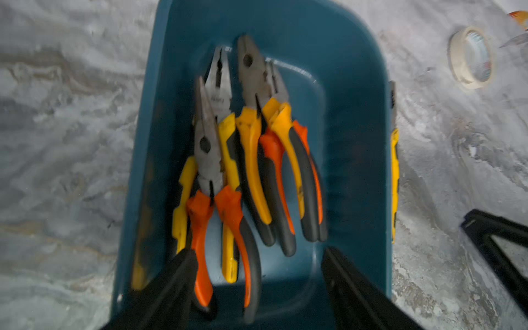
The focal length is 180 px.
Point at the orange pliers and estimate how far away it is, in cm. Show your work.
Position in the image: (264, 92)
Edge pixels: (244, 151), (307, 133)
Size in the image = sqrt((307 - 244)^2 + (151 - 133)^2) = 66 px
True size: about 5.8 cm
Depth = focal length * true size / size in the image = 180 * 5.8 / 66 = 15.8 cm
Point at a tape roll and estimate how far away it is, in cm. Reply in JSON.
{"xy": [470, 54], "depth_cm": 31.7}
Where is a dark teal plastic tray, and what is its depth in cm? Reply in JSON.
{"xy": [307, 33], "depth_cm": 15.5}
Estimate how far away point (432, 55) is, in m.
0.281
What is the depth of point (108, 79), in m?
0.137
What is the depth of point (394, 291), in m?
0.214
